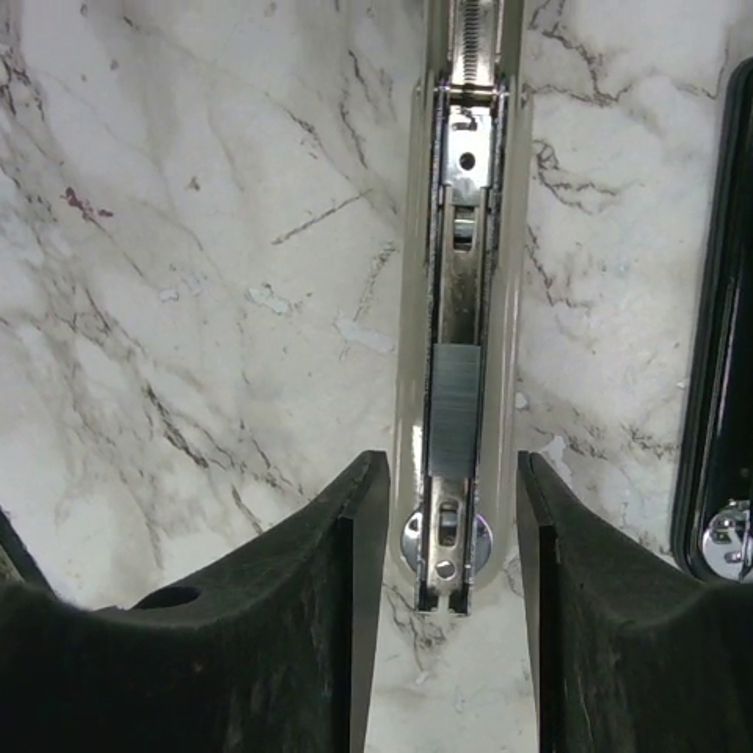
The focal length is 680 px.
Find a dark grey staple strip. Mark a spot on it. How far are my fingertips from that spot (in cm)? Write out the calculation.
Where the fingertips would meet: at (455, 466), depth ≈ 14.9 cm
Dark grey staple strip: at (454, 380), depth ≈ 17.5 cm
Forward = object depth - fingertip depth = 17.5 - 14.9 = 2.6 cm
Right of the fingertips ≈ -0.1 cm
Down from the fingertips ≈ -1.9 cm
Distance = √(forward² + right² + down²) = √(2.6² + (-0.1)² + (-1.9)²) = 3.2 cm
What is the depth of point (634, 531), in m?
0.216
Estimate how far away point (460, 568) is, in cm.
18.6
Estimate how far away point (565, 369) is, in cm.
20.2
